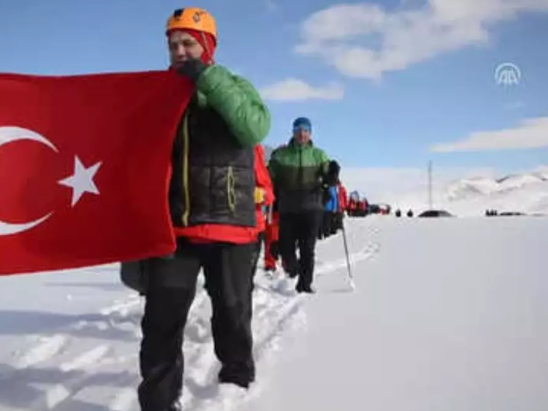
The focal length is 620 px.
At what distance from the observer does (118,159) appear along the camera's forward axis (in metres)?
3.38

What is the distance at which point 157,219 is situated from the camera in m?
3.18

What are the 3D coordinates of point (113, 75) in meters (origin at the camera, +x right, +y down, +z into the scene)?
(-0.91, -0.74, 3.50)

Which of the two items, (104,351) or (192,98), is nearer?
(192,98)

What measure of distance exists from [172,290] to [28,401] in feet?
4.10

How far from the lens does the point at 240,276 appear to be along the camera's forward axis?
351cm

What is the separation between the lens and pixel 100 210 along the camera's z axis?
3.39m

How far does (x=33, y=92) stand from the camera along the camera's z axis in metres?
3.47

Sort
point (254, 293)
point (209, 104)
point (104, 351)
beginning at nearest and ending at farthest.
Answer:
point (209, 104), point (104, 351), point (254, 293)

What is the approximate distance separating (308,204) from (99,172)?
5.16m

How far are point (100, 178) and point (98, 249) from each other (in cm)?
39

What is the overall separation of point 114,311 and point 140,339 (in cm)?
147

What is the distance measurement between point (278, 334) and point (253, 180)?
2.26 m

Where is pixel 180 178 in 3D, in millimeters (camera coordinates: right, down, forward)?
(-492, -142, 3243)

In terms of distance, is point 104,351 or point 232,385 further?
point 104,351

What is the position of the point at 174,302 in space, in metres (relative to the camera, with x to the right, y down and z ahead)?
(-0.50, 0.49, 3.10)

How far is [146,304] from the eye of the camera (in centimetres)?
315

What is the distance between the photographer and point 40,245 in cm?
338

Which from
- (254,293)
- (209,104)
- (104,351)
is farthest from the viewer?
(254,293)

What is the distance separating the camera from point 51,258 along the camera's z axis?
11.1 feet

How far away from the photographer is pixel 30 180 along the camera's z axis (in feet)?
11.2

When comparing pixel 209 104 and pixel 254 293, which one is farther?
pixel 254 293

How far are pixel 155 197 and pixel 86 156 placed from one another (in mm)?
507
